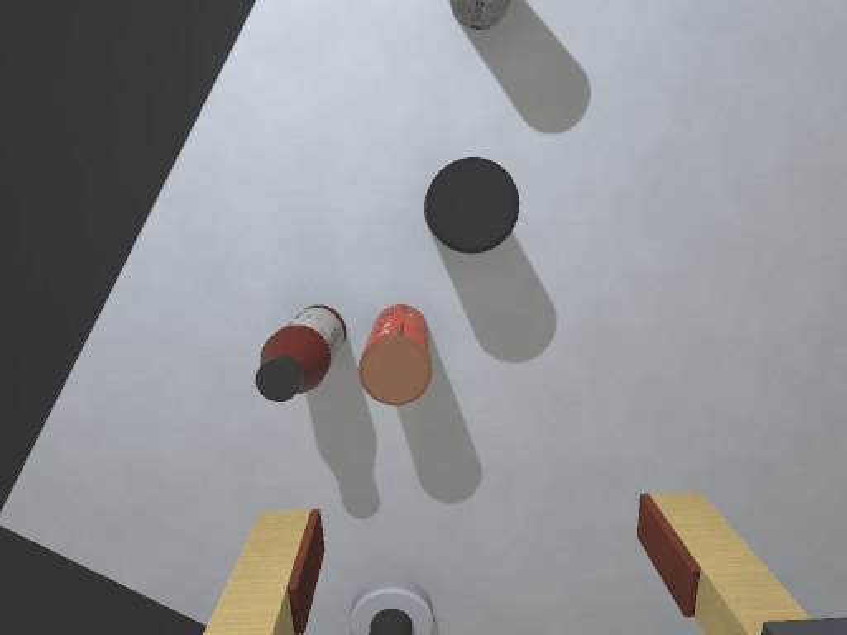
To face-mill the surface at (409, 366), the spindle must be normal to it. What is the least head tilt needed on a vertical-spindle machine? 0°
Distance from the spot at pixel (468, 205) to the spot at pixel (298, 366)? 161 millimeters
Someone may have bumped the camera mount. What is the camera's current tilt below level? 78°
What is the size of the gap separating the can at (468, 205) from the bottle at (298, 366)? 118 millimeters
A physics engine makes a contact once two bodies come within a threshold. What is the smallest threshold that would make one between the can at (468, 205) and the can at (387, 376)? 68 millimeters
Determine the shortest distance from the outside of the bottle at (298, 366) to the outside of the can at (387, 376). 26 millimeters
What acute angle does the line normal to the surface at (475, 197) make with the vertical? 0°
